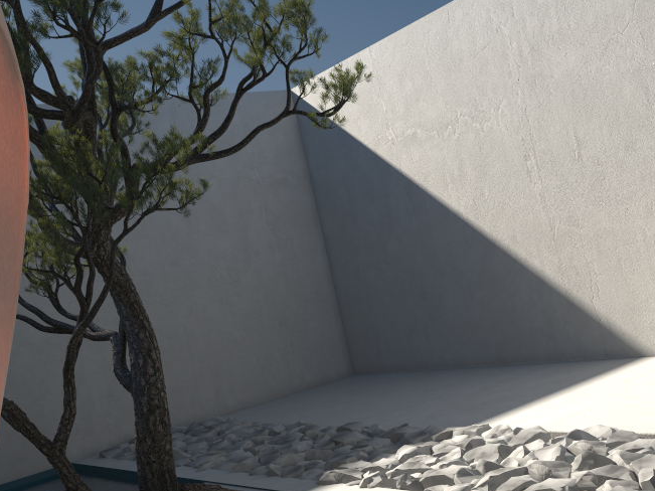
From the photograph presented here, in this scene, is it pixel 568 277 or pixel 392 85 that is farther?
pixel 392 85

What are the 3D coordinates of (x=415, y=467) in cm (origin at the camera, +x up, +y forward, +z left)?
(-101, 400, -40)

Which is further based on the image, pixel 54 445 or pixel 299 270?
pixel 299 270

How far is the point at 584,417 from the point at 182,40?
8.52 feet

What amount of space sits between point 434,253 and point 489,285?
641 millimetres

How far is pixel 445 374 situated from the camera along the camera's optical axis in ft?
22.9

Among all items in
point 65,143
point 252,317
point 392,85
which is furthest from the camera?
point 252,317

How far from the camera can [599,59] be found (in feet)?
18.4

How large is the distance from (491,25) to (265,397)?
146 inches

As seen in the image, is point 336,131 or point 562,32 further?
point 336,131

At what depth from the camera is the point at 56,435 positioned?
392 centimetres

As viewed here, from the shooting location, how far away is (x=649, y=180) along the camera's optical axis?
5.45m

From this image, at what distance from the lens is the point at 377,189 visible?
25.1 feet

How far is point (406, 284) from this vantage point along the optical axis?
297 inches

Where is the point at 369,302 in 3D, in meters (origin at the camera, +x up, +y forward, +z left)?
(-0.51, 8.01, -0.38)

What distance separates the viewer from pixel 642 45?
535 cm

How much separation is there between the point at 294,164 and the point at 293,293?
1.21 meters

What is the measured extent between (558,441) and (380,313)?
4.00 m

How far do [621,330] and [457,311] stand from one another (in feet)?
5.18

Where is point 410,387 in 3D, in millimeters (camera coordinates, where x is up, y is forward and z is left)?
(-1081, 6697, -626)

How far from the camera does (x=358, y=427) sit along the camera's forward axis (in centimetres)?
537

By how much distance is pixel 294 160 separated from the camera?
840 centimetres

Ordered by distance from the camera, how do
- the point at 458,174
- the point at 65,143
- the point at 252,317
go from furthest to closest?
the point at 252,317 > the point at 458,174 > the point at 65,143
